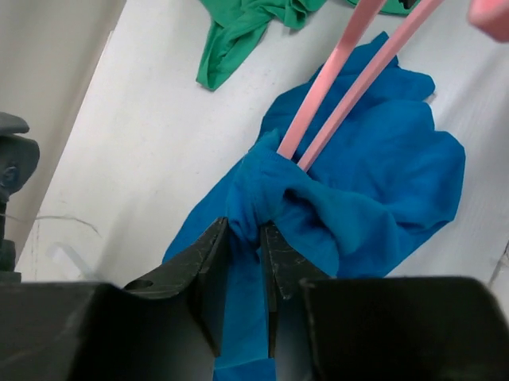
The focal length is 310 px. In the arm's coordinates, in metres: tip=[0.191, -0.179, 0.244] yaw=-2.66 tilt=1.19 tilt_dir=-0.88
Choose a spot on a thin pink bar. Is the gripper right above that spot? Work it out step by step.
Thin pink bar: at (339, 55)
Spot straight below the gripper: (344, 254)
Error right in the image ≈ 0.052 m
Error up in the image ≈ 0.076 m
Image right, in the arm's axes = (cos(yaw), sin(yaw)) = (cos(-2.66), sin(-2.66)) = (-0.886, -0.463)
Image up, in the arm's axes = (-sin(yaw), cos(yaw)) = (0.463, -0.886)
Move = error right * image right + error up * image up = 0.052 * (-0.886, -0.463) + 0.076 * (0.463, -0.886) = (-0.011, -0.091) m
New position = tip + move = (0.191, -0.179) + (-0.011, -0.091) = (0.180, -0.270) m
Length of the move = sqrt((-0.011)^2 + (-0.091)^2) = 0.092 m
Lined up (within 0.02 m)? 0.092 >= 0.02, so no
